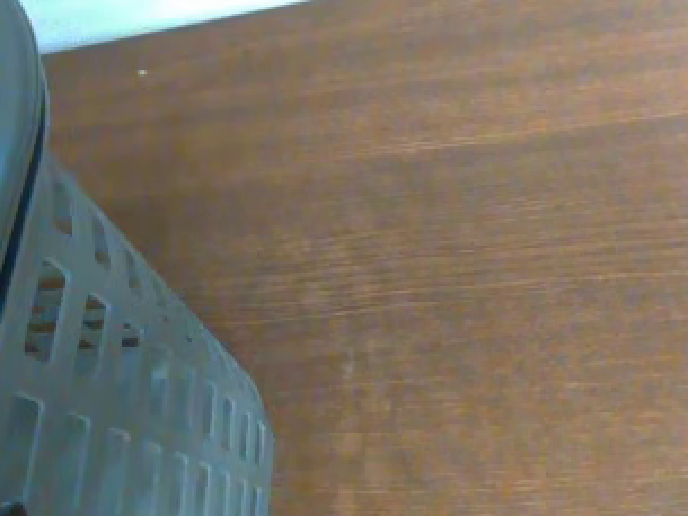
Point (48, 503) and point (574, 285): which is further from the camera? Point (574, 285).
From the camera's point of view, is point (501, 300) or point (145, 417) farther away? Point (501, 300) is more distant.
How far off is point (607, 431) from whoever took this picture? That's 37 centimetres.
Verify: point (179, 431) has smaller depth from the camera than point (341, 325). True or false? True.
